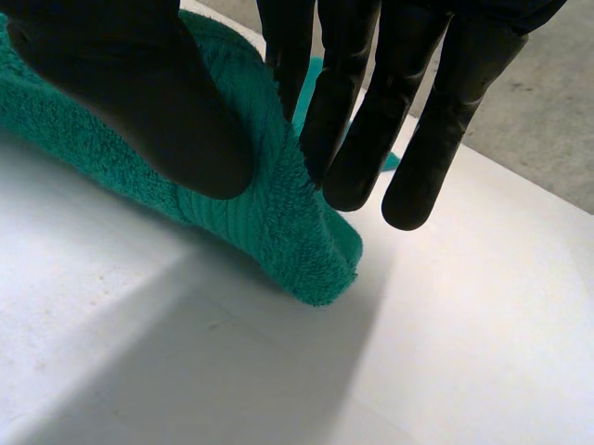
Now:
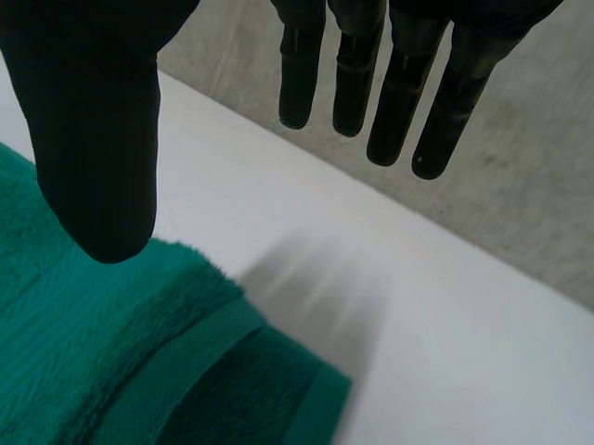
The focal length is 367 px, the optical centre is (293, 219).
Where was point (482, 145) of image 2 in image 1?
[510, 72]
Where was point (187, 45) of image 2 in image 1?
out of view
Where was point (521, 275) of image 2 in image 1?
[535, 186]
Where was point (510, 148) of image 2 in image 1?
[534, 74]
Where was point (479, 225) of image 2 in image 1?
[502, 144]
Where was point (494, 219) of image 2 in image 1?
[516, 138]
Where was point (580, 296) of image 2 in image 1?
[585, 203]
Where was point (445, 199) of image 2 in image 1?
[473, 122]
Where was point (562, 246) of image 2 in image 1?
[573, 160]
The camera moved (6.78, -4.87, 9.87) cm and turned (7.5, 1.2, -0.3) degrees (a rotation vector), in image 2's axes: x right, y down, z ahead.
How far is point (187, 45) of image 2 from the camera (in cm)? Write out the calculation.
Match in image 1: out of view, so can't triangulate
Depth by eye ~ 58.1 cm
